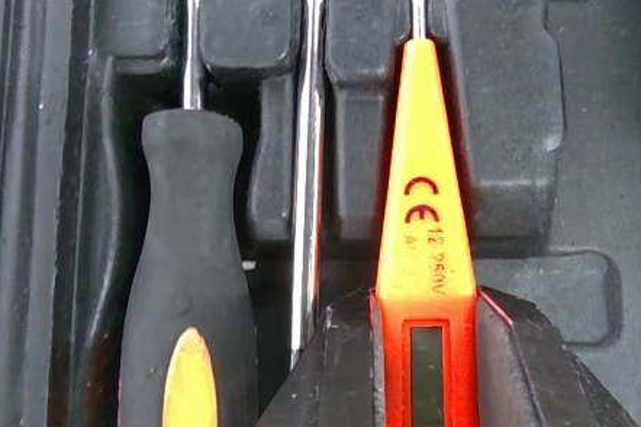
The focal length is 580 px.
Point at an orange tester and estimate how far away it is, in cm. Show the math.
Location: (425, 305)
Opposite edges: (375, 282), (474, 278)
Span in pixels = √((474 − 375)² + (282 − 278)²) = 99 px
Actual span ≈ 1.6 cm
Distance from the camera = focal length × actual span ÷ span in pixels = 580 × 1.6 ÷ 99 = 9.4 cm
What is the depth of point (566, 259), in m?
0.117
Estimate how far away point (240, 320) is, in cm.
9.8
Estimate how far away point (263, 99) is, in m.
0.106
